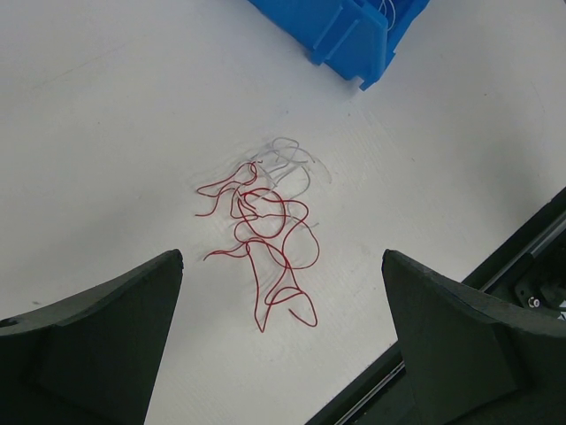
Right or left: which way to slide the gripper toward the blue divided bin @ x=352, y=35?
right
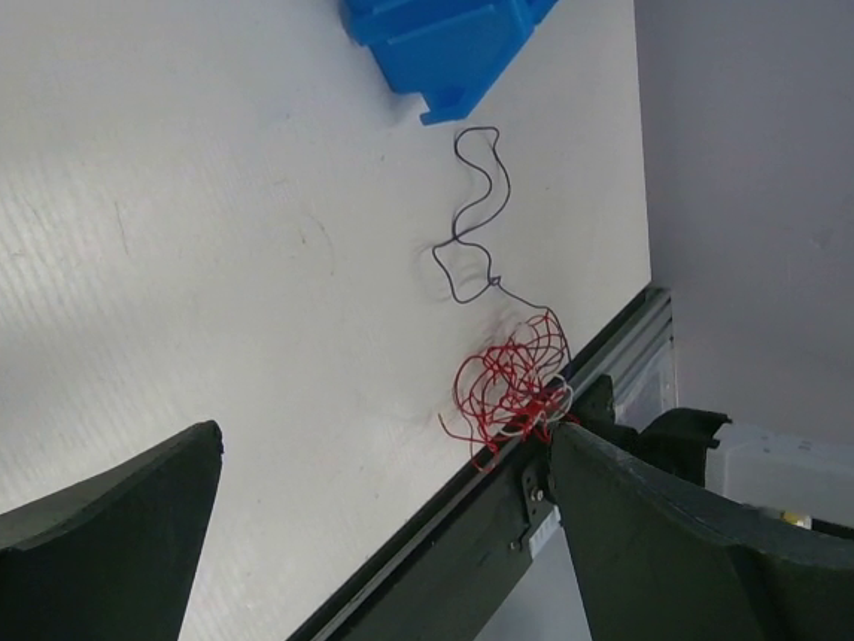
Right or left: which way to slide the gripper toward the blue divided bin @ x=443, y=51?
right
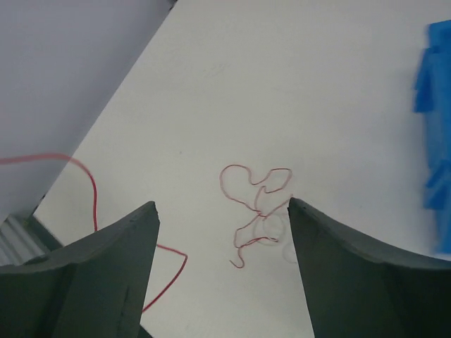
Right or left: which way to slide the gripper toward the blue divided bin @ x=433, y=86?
right
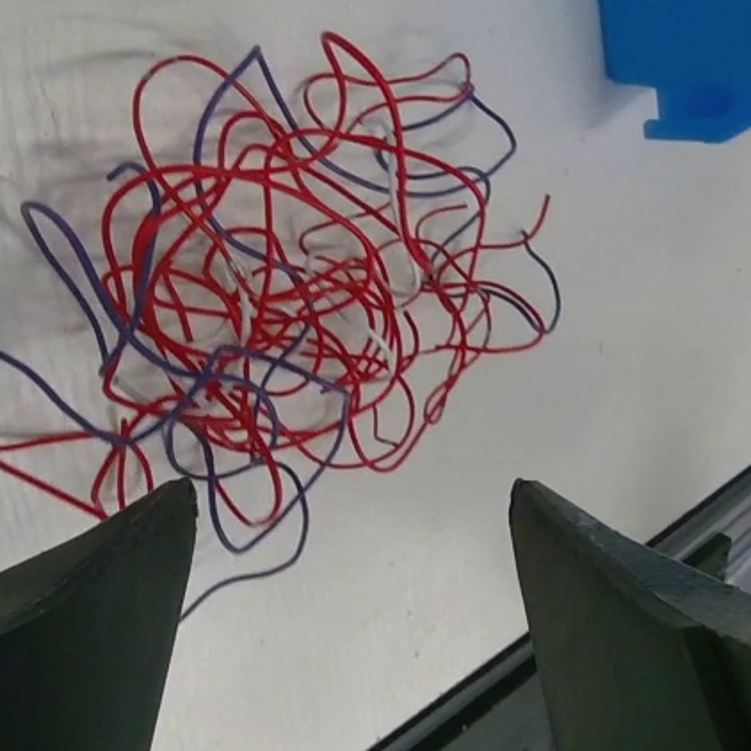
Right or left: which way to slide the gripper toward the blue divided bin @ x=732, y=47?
right
